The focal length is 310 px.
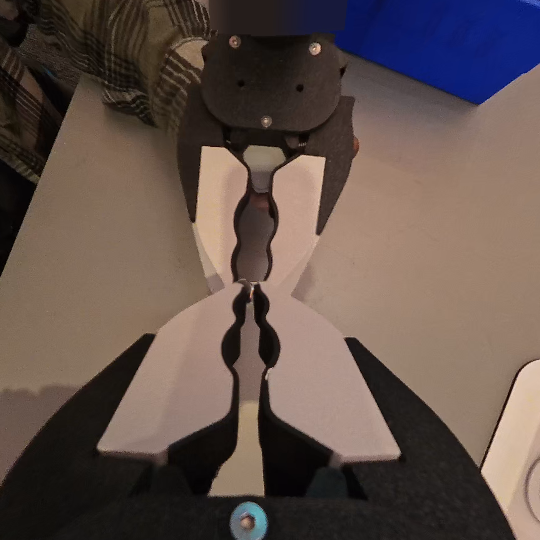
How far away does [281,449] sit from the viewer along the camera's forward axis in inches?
2.60

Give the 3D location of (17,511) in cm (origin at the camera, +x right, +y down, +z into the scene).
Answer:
(-4.4, 4.2, 4.5)

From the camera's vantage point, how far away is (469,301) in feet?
1.058

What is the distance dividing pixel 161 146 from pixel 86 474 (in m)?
0.326

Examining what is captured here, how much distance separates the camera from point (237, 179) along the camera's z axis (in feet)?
0.567

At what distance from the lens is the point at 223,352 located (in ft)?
0.282

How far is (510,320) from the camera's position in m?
0.322

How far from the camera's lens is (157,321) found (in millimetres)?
299

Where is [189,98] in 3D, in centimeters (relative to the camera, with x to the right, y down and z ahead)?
(-4.4, -8.8, 17.5)

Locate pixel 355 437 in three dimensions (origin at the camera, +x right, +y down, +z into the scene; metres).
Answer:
(0.018, 0.037, 0.063)

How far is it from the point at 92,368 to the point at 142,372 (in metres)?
0.266

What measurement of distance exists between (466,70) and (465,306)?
215mm

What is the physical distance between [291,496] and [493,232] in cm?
33.2

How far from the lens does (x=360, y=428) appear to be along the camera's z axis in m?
0.066

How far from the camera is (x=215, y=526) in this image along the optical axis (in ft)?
0.141

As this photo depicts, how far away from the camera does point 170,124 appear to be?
0.267 metres
